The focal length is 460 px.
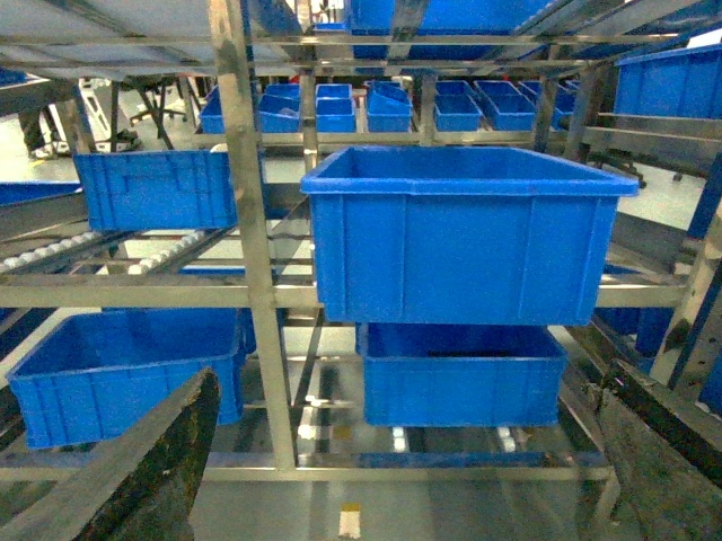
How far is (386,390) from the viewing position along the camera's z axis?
3.121 ft

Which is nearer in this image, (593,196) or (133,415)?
(593,196)

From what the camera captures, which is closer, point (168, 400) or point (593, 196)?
point (168, 400)

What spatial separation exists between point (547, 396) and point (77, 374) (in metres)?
0.944

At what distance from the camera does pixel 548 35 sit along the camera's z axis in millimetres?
787

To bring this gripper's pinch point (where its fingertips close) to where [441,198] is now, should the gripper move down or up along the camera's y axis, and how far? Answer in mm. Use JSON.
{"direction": "up", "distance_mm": 108}

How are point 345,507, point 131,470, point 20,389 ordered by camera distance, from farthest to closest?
point 345,507 → point 20,389 → point 131,470

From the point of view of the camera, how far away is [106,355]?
1.144m

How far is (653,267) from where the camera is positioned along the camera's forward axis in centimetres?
80.8

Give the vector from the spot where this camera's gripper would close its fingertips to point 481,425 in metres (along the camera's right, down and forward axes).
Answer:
(0.228, 0.293, 0.894)

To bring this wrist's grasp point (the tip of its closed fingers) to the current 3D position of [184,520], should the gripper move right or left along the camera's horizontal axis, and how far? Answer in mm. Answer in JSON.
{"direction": "left", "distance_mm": 45}

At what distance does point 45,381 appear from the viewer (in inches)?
33.85

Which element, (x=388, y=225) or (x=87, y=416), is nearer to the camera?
(x=388, y=225)

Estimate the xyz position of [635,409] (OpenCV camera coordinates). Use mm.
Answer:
(51, 25, 89)

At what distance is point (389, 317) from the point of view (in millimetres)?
534

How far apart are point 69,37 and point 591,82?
1.144 metres

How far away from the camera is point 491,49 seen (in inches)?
34.58

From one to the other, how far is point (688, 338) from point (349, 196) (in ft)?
2.292

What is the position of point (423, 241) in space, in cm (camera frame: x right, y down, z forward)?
(5.5, -4.3, 49.6)

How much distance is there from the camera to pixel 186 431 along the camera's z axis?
0.273 feet

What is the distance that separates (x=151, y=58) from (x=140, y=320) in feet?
2.010

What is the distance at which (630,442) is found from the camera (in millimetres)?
91

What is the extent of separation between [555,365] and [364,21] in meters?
0.777

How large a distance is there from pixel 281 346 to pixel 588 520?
2.704ft

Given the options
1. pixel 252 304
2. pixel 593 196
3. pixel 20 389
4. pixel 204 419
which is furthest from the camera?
pixel 20 389

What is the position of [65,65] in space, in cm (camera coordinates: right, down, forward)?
(-64.8, -45.7, 96.1)

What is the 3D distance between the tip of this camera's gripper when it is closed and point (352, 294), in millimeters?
427
